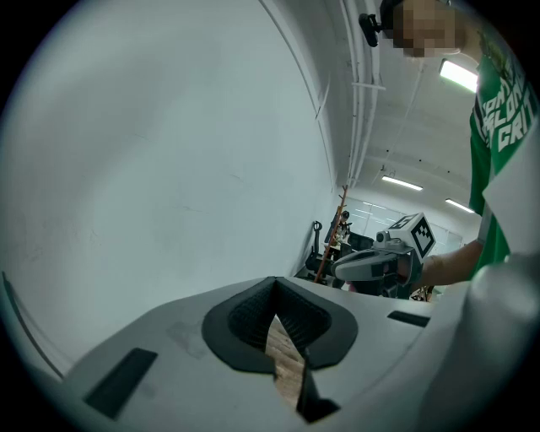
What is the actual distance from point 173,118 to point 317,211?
2.241 meters

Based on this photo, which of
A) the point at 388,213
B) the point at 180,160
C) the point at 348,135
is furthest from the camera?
the point at 388,213

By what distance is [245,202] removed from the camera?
616 mm

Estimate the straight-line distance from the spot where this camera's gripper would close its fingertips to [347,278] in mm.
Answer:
134

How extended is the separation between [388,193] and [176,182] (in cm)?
510.1

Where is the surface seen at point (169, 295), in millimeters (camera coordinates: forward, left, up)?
(364, 397, -309)

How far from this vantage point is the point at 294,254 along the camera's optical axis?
1.687m

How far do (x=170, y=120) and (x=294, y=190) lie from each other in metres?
0.965

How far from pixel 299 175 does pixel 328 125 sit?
1092mm

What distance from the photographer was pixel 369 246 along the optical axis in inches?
39.49

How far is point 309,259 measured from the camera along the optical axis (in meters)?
2.069

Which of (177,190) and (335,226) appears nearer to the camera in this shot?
(177,190)

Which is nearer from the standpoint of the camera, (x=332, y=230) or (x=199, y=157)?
(x=199, y=157)

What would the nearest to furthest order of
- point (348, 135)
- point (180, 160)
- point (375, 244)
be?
point (375, 244), point (180, 160), point (348, 135)

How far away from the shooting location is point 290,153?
2.750 feet

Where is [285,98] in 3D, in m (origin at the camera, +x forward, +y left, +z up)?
(0.604, -0.082, 0.710)

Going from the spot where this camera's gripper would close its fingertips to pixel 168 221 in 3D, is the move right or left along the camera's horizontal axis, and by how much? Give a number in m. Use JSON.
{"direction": "left", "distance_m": 0.330}

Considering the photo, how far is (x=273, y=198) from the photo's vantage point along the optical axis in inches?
32.46

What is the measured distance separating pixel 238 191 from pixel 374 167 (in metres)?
4.507

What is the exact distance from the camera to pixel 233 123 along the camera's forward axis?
416 mm

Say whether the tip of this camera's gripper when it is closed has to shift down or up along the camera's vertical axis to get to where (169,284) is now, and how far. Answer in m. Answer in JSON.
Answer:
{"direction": "down", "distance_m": 0.203}

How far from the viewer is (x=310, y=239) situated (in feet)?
7.522

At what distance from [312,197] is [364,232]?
3.395 meters

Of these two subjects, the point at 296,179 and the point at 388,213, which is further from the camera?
the point at 388,213

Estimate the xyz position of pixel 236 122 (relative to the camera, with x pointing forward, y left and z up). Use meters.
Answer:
(0.427, 0.139, 0.368)

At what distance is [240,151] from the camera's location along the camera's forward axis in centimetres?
49.3

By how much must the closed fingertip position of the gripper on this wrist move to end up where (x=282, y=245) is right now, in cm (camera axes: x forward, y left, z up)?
(108.2, -8.9, -22.6)
